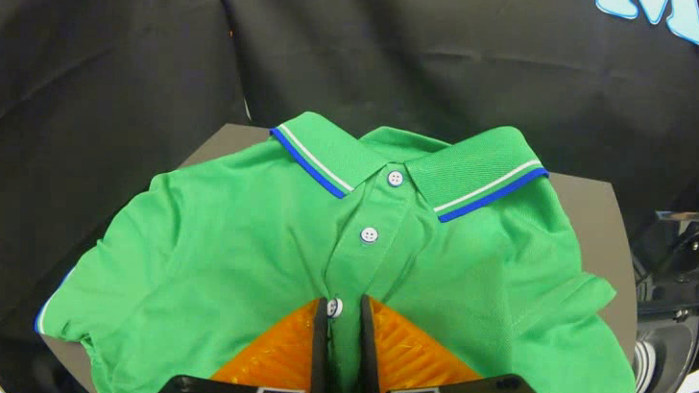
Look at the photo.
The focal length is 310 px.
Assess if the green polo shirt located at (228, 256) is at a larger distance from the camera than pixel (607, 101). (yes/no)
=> No
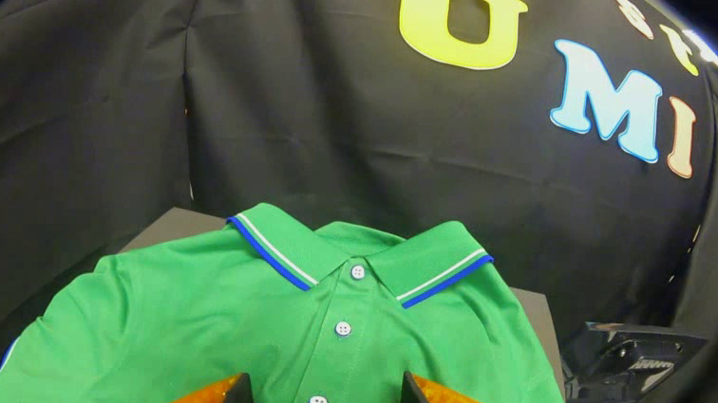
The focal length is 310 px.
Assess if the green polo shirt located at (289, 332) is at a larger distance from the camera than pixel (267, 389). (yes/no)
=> Yes
